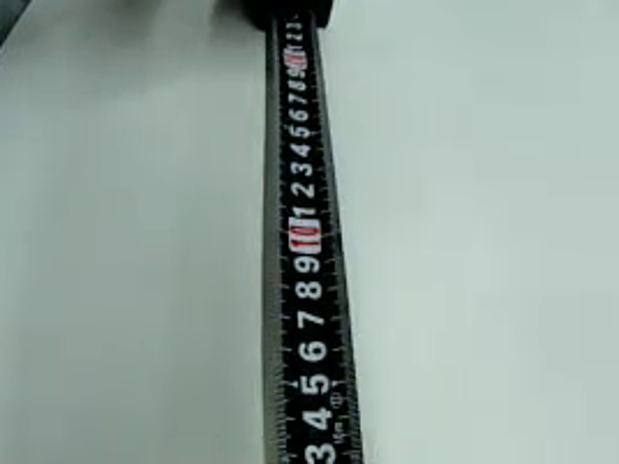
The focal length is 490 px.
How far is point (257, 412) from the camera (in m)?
0.147
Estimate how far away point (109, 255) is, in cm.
17.2
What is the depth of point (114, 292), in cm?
16.5
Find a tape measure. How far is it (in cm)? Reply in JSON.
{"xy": [315, 407], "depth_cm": 13.0}
